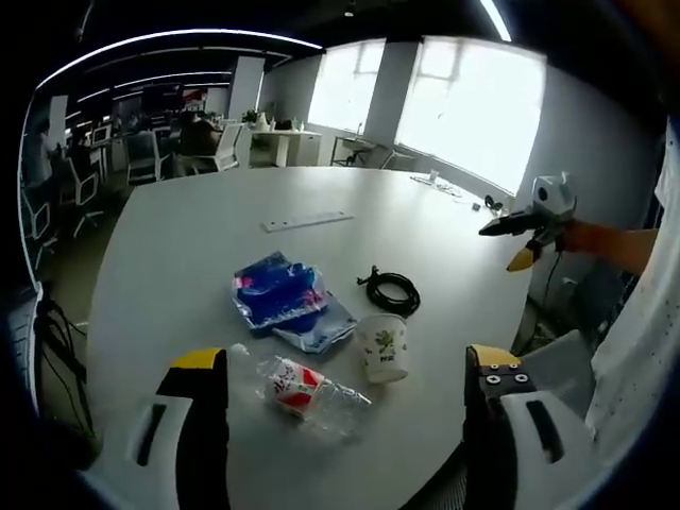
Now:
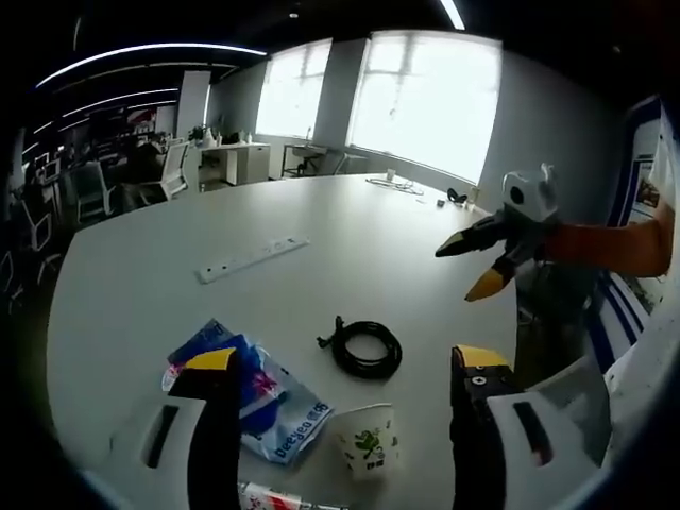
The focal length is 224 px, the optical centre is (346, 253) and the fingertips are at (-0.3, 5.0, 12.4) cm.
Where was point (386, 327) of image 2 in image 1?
[410, 281]
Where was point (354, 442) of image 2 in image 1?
[374, 339]
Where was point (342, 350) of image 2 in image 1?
[374, 289]
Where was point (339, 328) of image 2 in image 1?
[374, 274]
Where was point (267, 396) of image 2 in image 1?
[312, 306]
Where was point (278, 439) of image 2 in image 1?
[315, 338]
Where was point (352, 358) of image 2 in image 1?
[381, 296]
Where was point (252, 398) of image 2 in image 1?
[301, 305]
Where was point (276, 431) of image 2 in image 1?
[314, 333]
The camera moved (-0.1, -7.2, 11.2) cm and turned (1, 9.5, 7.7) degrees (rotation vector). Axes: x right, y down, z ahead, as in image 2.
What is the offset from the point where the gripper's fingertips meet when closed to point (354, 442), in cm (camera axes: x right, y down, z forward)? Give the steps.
Same point in image 1: (374, 339)
Lens distortion: too large to triangulate
Depth ≈ 15.7 cm
Right of the camera ≈ 0.8 cm
Down from the camera ≈ 18.2 cm
Offset = (right, down, depth) − fingertips = (0.8, 18.2, 15.7) − (-0.3, 5.0, 12.4) = (1.1, 13.2, 3.3) cm
Between the fingers? no
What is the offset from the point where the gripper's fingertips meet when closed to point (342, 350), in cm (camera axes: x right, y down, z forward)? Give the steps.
Same point in image 1: (374, 289)
Lens distortion: too large to triangulate
Depth ≈ 30.6 cm
Right of the camera ≈ -0.5 cm
Down from the camera ≈ 14.2 cm
Offset = (right, down, depth) − fingertips = (-0.5, 14.2, 30.6) − (-0.3, 5.0, 12.4) = (-0.2, 9.2, 18.2) cm
Between the fingers? no
